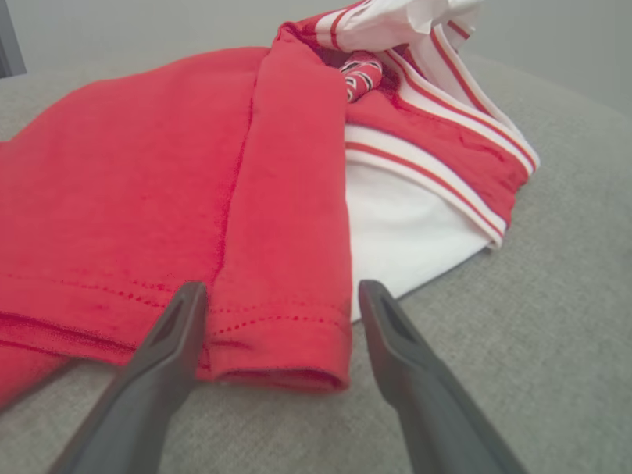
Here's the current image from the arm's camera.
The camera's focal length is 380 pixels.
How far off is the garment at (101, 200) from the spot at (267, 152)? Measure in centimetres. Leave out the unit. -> 6.1
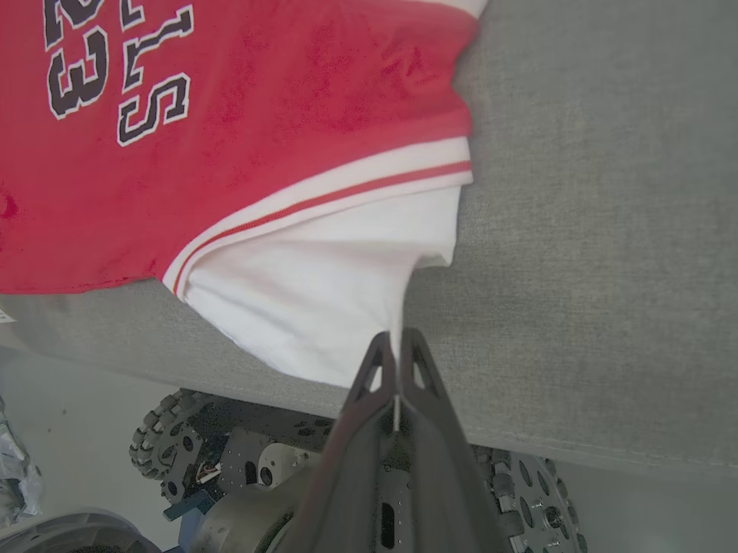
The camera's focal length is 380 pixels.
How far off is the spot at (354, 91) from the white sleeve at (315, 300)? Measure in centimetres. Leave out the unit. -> 7.7
